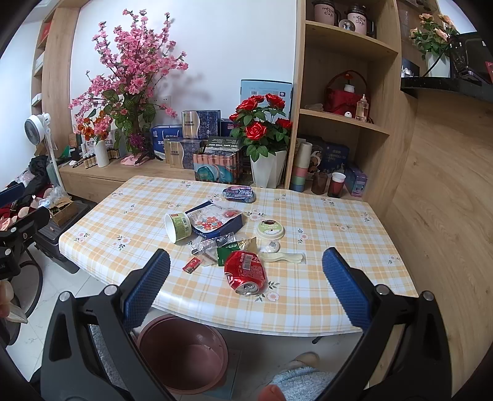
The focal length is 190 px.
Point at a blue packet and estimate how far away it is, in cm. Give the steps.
Location: (239, 193)
Endpoints: (222, 192), (255, 195)
Apparent span = √((255 − 222)² + (195 − 192)²) = 33 px
Actual span ≈ 12.7 cm
Depth = focal length × actual span / apparent span = 190 × 12.7 / 33 = 73.1 cm
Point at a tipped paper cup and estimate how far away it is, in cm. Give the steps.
Location: (177, 226)
Endpoints: (173, 213), (182, 239)
Apparent span = √((182 − 173)² + (239 − 213)²) = 28 px
Actual span ≈ 7.4 cm
Depth = focal length × actual span / apparent span = 190 × 7.4 / 28 = 50.2 cm
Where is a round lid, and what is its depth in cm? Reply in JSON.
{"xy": [270, 229], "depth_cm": 56.7}
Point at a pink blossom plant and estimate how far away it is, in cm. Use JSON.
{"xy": [129, 76], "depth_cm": 78.4}
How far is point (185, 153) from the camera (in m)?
1.002
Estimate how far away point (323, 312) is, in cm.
34.4
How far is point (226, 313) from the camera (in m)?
0.350
